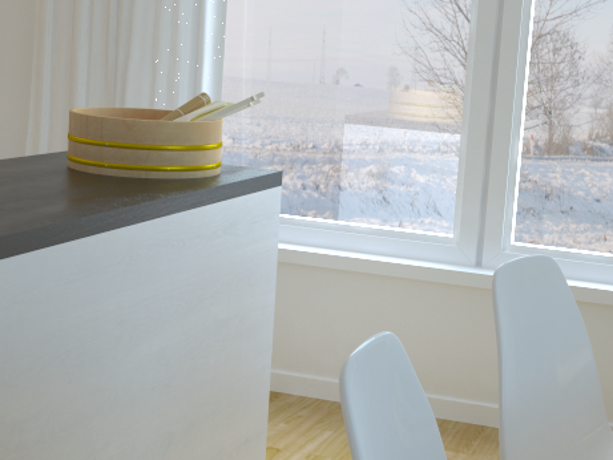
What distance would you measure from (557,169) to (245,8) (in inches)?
50.5

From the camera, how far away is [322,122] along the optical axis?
4271mm

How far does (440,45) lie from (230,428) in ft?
5.56

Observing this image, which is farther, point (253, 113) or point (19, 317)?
point (253, 113)

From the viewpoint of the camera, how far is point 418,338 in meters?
4.15

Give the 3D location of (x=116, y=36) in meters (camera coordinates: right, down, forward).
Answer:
(-0.68, -0.70, 4.32)

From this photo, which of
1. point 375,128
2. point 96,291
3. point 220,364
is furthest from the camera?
point 375,128

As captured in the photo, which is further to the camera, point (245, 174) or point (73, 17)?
point (73, 17)

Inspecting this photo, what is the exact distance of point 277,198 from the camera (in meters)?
3.13

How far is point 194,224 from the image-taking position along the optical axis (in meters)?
2.68

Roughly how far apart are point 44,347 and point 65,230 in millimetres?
213

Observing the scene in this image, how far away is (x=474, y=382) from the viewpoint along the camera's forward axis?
13.5ft

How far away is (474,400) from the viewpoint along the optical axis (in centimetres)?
411

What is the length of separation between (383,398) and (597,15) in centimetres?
253

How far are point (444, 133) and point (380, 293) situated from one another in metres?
0.61

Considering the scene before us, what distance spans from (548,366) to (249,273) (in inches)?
35.2

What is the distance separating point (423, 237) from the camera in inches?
164

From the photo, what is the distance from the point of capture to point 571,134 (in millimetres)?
3955

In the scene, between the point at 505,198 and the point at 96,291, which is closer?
the point at 96,291

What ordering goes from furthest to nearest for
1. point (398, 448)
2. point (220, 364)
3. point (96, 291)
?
point (220, 364), point (96, 291), point (398, 448)

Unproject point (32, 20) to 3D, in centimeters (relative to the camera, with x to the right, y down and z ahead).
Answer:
(-103, -79, 453)

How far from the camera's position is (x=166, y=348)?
262 centimetres

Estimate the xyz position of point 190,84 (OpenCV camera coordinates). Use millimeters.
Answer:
(-413, -525, 4280)
